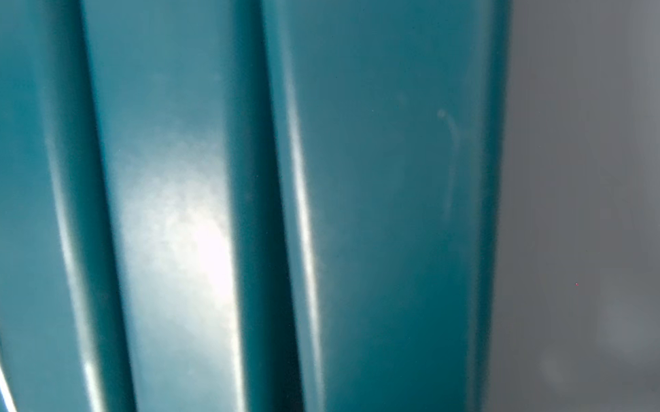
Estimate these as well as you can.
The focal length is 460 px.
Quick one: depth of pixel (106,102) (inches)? 3.1 inches
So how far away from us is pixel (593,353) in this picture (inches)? 3.4 inches
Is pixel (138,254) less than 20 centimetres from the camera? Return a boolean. true
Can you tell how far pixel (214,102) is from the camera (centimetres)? 6.9 centimetres
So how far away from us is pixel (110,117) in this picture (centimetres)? 7.8 centimetres
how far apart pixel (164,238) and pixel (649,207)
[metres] 0.085 metres
